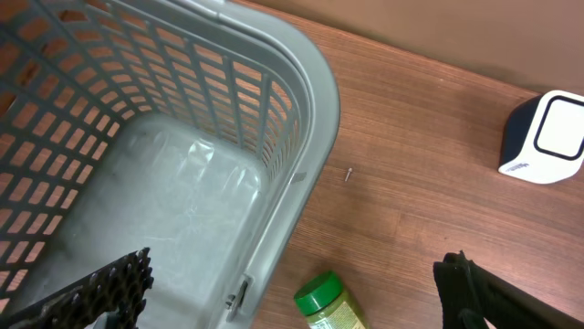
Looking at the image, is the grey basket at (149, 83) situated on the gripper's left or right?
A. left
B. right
A
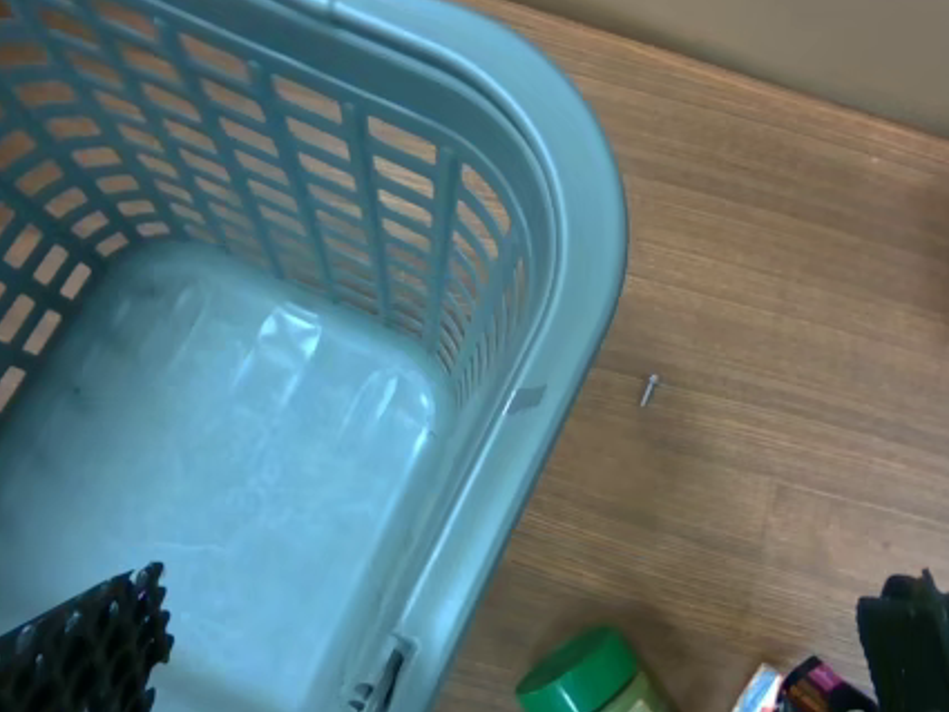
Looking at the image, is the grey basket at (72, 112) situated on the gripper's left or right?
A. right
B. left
B
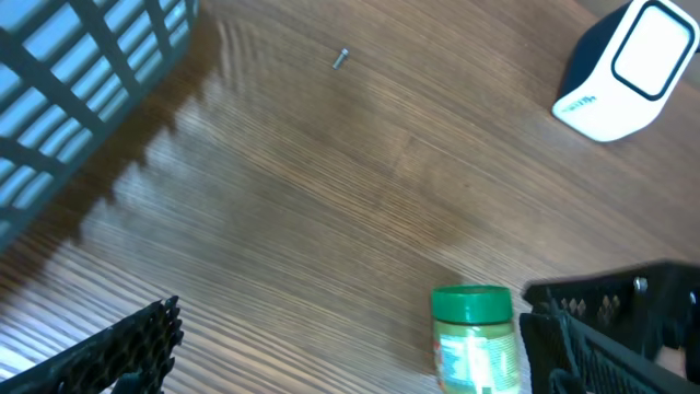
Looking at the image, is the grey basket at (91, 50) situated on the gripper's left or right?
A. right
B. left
B
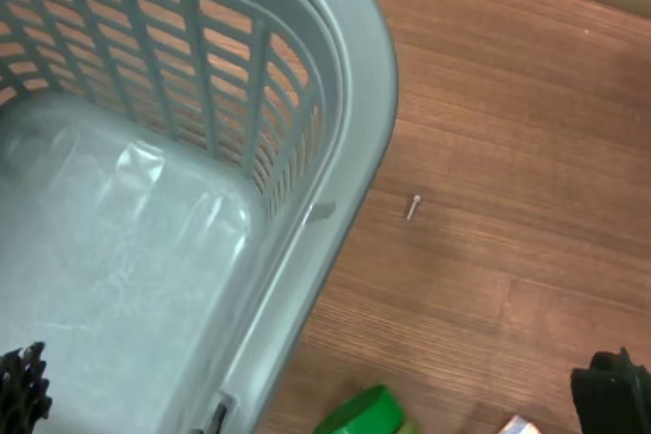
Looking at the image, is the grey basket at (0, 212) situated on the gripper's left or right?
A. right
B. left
B
